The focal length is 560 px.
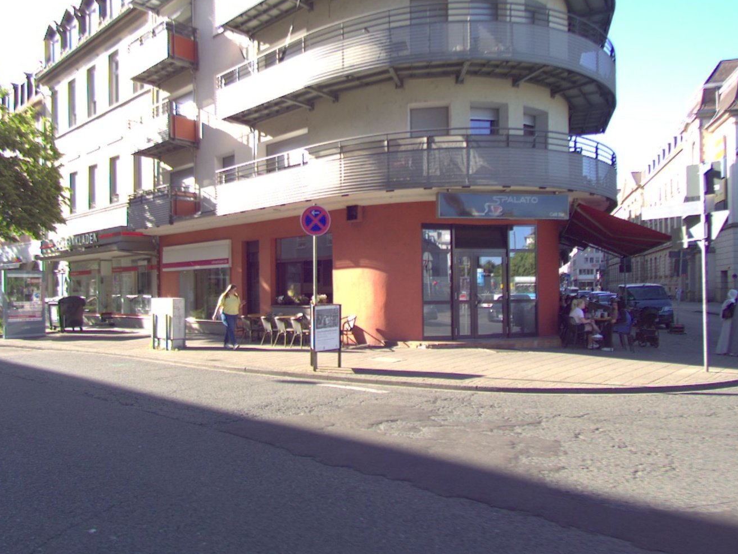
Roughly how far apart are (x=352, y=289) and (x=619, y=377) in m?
7.05

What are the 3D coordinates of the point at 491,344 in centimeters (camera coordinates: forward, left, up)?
(1499, -322, -173)

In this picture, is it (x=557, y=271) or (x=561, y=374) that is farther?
(x=557, y=271)

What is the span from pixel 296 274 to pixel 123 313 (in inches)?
433

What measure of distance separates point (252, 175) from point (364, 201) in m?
5.58

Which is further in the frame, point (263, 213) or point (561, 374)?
point (263, 213)

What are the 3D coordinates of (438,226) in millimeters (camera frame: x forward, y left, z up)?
(14512, -1760, 1253)

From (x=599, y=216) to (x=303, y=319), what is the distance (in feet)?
28.3

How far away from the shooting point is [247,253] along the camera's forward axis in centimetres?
1863

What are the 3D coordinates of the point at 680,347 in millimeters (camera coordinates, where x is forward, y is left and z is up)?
(18093, -9707, -2138)

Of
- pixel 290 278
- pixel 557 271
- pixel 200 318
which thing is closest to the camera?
pixel 557 271

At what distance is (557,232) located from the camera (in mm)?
16460

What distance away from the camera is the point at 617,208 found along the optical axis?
16741mm

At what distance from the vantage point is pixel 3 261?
1371 inches

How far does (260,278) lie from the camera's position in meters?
17.9

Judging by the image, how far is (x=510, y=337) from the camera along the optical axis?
1508 cm

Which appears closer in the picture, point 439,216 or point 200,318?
point 439,216

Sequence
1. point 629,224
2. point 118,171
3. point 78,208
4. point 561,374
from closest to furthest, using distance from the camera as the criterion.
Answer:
point 561,374, point 629,224, point 118,171, point 78,208

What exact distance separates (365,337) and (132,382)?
6.20 m

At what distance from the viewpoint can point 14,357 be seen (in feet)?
55.4

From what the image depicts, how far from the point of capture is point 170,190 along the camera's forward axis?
21972 millimetres

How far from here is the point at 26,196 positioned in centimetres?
2253

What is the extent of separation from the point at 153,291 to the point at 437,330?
39.3ft
